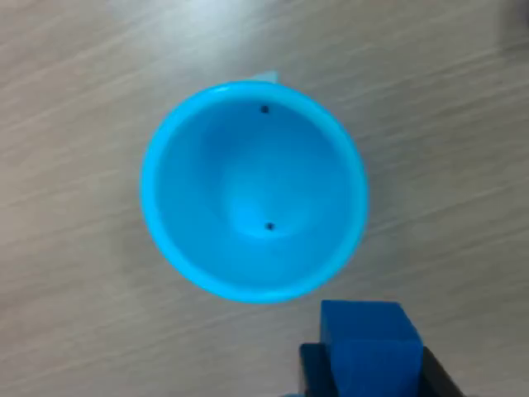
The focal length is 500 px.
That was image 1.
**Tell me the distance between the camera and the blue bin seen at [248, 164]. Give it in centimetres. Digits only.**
28.8

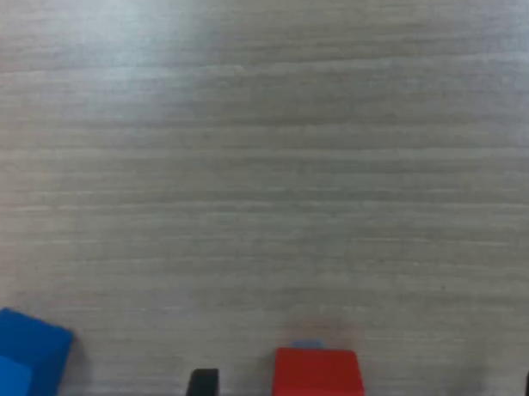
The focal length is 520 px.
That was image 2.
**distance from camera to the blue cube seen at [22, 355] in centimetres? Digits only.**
15.3

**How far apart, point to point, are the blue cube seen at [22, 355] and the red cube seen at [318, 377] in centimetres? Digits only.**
8.6

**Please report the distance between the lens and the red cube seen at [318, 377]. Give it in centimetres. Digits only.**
15.1

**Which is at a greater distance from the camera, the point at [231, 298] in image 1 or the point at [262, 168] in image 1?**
point at [262, 168] in image 1

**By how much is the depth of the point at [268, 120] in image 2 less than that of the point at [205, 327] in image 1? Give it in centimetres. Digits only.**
16.3

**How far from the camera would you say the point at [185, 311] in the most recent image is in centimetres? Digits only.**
17.1

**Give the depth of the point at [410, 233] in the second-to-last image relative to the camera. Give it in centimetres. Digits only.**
29.0

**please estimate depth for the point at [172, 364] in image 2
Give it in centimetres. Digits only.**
17.3

